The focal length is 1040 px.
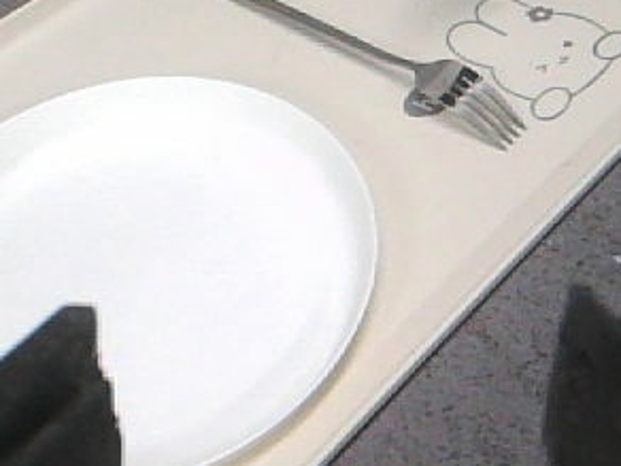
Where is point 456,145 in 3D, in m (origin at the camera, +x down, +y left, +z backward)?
(-0.036, -0.060, -0.425)

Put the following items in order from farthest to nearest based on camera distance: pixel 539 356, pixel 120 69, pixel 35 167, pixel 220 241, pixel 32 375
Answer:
1. pixel 120 69
2. pixel 35 167
3. pixel 220 241
4. pixel 539 356
5. pixel 32 375

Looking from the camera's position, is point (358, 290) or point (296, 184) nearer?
point (358, 290)

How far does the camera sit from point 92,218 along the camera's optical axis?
16.66 inches

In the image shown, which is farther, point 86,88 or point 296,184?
point 86,88

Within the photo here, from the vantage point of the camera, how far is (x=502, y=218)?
0.398 metres

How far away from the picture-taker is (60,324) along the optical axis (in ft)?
0.340

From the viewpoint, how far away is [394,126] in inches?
17.17

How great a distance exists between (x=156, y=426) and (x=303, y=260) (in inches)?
3.21

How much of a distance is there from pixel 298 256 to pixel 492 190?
0.081 m

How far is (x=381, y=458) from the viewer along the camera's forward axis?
345mm

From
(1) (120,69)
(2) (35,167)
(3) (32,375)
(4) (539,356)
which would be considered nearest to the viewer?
(3) (32,375)

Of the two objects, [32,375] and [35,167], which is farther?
[35,167]

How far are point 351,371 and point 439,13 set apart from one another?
0.192 metres

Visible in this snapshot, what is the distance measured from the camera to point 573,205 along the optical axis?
0.398 meters

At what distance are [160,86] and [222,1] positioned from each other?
3.06 inches

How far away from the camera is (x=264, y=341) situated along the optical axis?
0.376m

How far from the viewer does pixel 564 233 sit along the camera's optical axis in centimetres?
39.1

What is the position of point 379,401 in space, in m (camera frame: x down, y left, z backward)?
(0.055, -0.023, -0.353)

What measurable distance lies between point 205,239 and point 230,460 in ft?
0.306

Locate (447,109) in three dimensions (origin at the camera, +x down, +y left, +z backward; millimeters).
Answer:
(-52, -58, -439)

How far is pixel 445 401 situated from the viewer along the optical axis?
354 mm

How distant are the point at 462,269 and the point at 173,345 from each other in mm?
109
